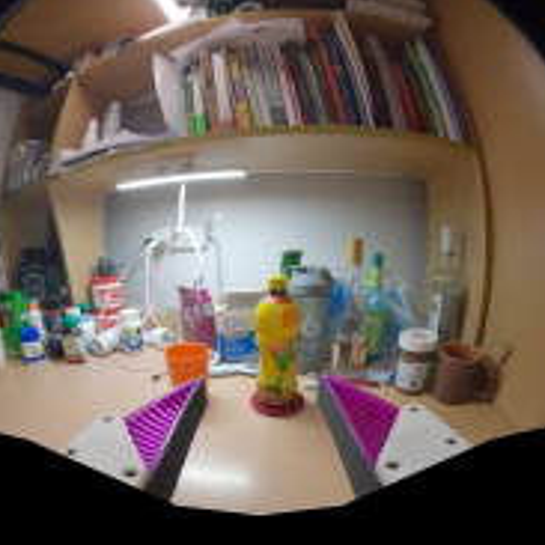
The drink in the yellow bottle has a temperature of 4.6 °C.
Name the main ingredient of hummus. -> Chickpeas
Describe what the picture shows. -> A two-fingered gripper reaches over a cluttered wooden desk with bottles, cups and jars, below a shelf full of books.
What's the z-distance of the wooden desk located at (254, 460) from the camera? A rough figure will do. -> The wooden desk located at (254, 460) sits about 266 millimetres away.
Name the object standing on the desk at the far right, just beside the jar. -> It is a brown mug.
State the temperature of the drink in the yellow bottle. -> The drink in the yellow bottle is at 4.6 °C.
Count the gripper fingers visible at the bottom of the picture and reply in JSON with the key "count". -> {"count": 2}
